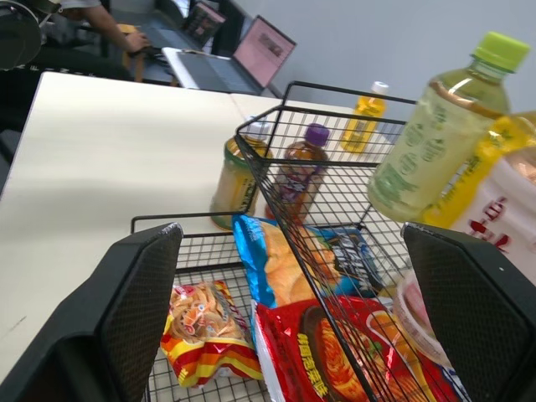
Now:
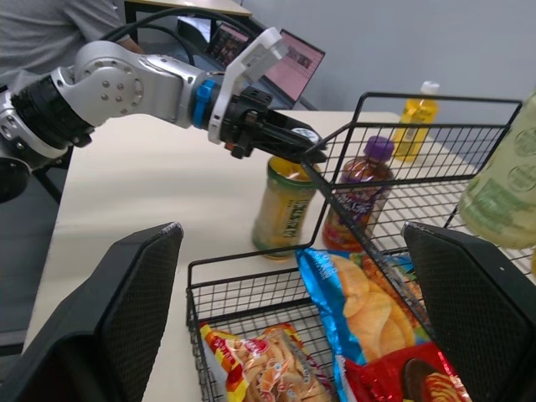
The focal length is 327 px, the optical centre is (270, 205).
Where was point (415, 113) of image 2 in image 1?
[365, 109]
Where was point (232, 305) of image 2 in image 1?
hidden
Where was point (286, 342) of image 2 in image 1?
[212, 290]
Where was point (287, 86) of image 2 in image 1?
[259, 73]
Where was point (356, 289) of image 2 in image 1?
[277, 250]
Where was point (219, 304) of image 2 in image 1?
hidden
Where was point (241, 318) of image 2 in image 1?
[179, 274]
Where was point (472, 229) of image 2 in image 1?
[373, 205]
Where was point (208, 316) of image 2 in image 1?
hidden
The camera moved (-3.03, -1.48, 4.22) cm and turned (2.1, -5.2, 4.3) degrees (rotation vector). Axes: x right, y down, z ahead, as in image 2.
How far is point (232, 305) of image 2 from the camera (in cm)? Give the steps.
Same point in image 1: hidden, so can't triangulate
Depth ≈ 30.7 cm
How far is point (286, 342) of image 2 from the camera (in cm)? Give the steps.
Same point in image 1: (212, 290)
Lens distortion: small
Without the rotation = (212, 290) rotated by (-2.1, 5.2, -4.3) degrees = (249, 305)
Parallax in x = 249 - 286 = -37 px
Pixels from centre = 249 - 270 = -21 px
Depth = (focal length * move right - pixels from centre * move ahead) / parallax = (327 * (-3.03) - (-21) * 4.22) / (-37) = (-990.81 - (-88.62)) / (-37) = -902.19 / (-37) = 24.4 cm
